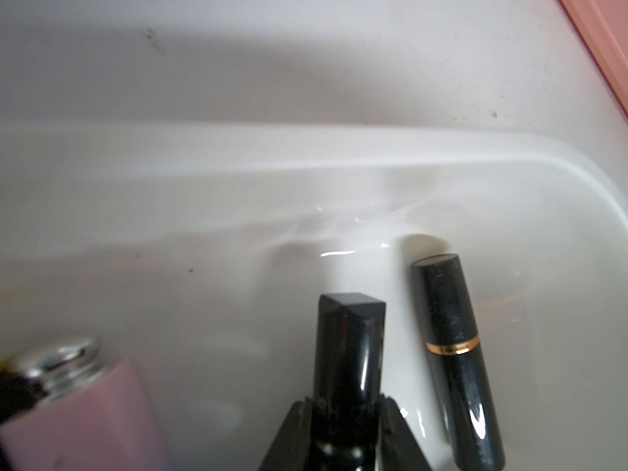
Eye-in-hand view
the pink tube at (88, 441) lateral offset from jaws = Left: 6 centimeters
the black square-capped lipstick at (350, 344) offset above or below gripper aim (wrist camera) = Up: 4 centimeters
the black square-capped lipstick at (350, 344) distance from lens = 7 centimeters
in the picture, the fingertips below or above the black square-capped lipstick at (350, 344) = Below
